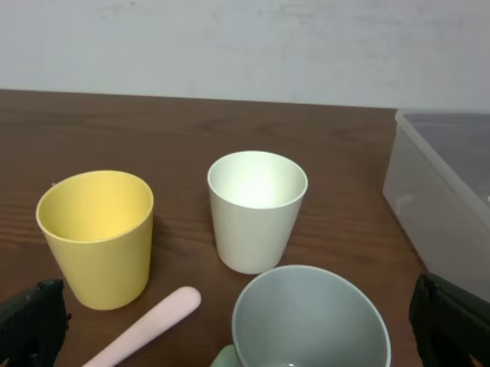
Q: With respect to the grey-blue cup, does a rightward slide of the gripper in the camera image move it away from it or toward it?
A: toward it
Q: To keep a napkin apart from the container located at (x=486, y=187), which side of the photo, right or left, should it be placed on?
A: left
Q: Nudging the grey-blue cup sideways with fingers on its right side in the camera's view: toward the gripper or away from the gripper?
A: toward the gripper
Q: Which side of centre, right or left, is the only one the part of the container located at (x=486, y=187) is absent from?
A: left
